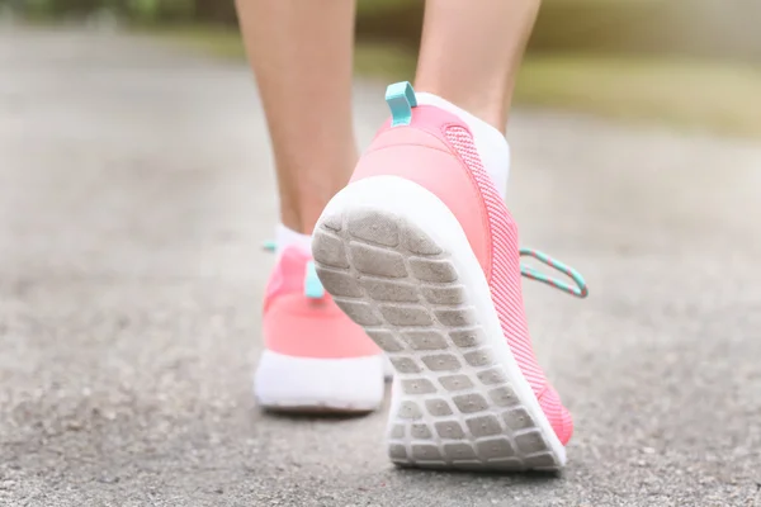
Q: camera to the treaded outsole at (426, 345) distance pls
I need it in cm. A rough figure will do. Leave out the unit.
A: 82
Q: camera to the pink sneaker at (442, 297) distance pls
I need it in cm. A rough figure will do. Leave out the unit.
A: 80
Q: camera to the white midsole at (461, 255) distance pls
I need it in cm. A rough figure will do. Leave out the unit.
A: 80
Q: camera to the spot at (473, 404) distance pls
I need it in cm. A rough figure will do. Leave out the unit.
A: 84
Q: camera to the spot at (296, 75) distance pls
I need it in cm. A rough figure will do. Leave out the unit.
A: 99
